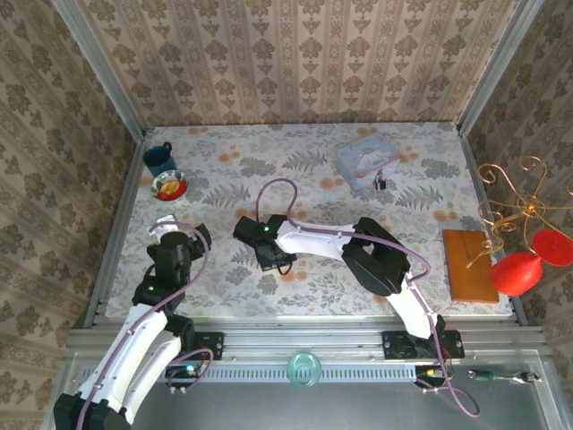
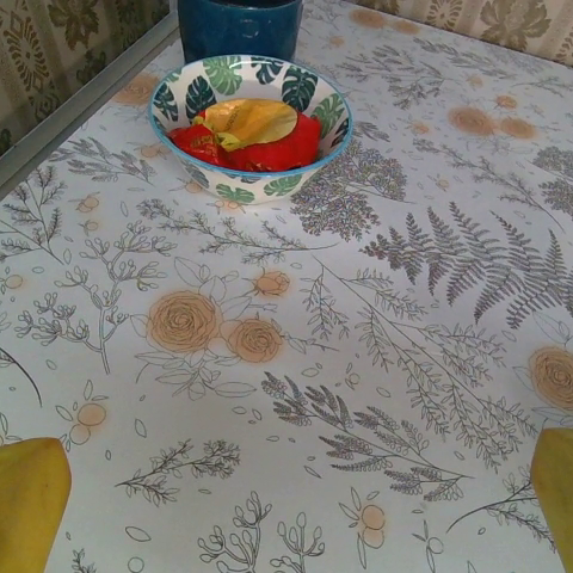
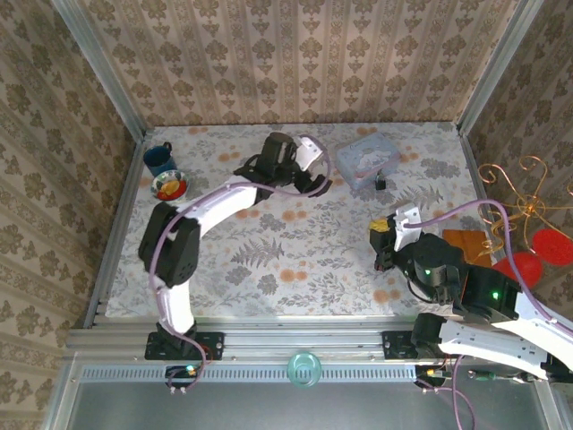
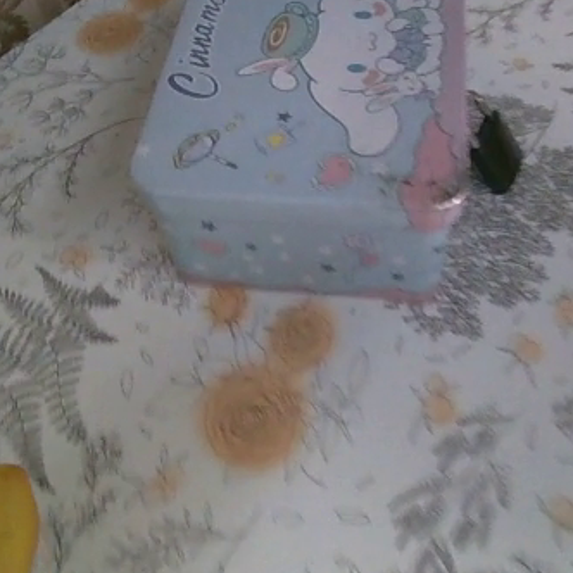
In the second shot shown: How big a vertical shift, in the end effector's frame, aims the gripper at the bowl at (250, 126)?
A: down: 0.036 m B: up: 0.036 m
B
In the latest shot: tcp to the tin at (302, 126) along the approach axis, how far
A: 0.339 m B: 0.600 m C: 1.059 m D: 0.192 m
D
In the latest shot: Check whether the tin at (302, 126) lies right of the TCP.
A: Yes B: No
B
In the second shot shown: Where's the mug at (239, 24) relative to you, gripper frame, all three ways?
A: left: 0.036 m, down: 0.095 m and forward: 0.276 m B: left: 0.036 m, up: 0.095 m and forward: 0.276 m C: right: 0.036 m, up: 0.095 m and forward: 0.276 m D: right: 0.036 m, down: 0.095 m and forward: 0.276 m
B
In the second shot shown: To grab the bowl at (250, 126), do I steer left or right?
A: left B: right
A
